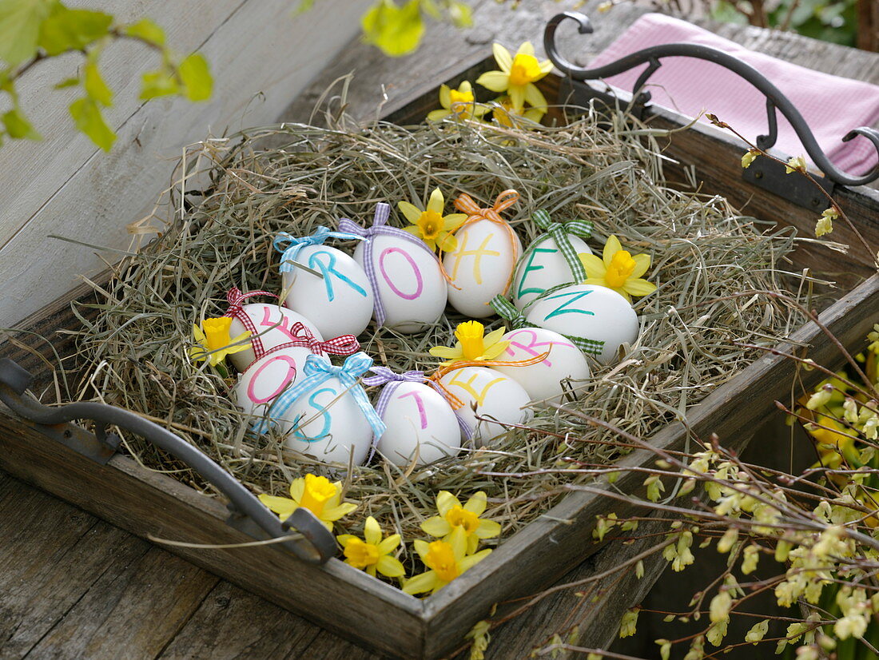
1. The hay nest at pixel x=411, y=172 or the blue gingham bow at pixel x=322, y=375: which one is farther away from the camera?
The hay nest is the farther one.
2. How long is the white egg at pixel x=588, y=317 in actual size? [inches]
My estimate is 2.1 inches.
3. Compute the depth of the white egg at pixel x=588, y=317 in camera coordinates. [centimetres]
Close to 67.5 centimetres.
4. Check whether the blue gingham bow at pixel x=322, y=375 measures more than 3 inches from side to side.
Nope.
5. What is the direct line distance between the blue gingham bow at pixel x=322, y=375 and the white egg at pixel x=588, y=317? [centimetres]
Roughly 14.1 centimetres.
